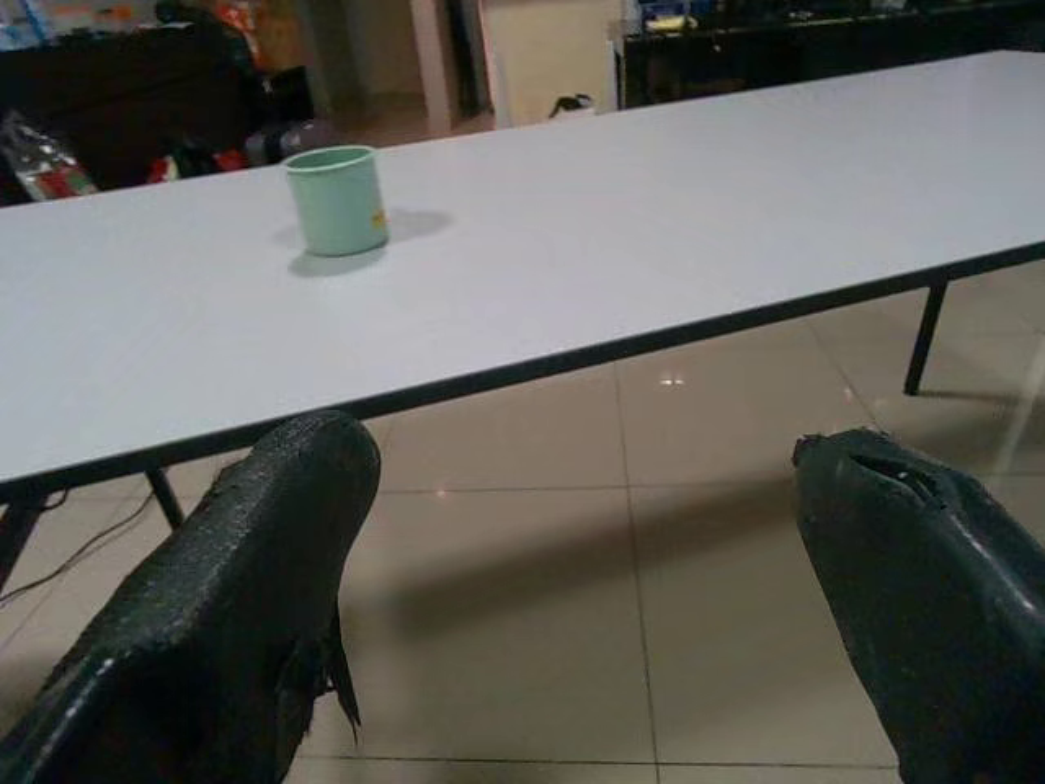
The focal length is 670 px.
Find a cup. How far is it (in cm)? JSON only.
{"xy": [338, 198], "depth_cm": 50.1}
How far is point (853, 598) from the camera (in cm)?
8.5
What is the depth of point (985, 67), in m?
0.947
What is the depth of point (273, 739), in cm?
6.1
